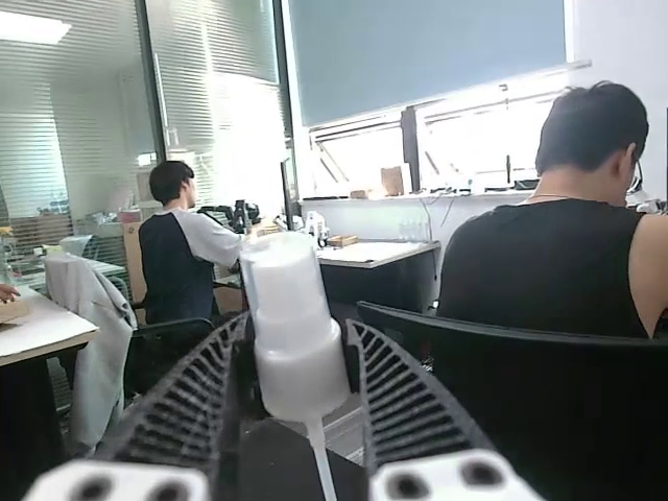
1. Find the depth of the spot at pixel [239, 162].
3.25 m
2. I need to know which of the spot at pixel [340, 135] and the spot at pixel [436, 129] is farther from the camera.
the spot at pixel [340, 135]
3. Depth of the spot at pixel [437, 338] from the viewer?
0.64 m
4. Report the depth value at the spot at pixel [73, 25].
2.54 m
5. Along the viewing direction, how far away is the spot at pixel [394, 46]?
2.67 m
6. Report the depth value at the spot at pixel [276, 60].
3.36 m
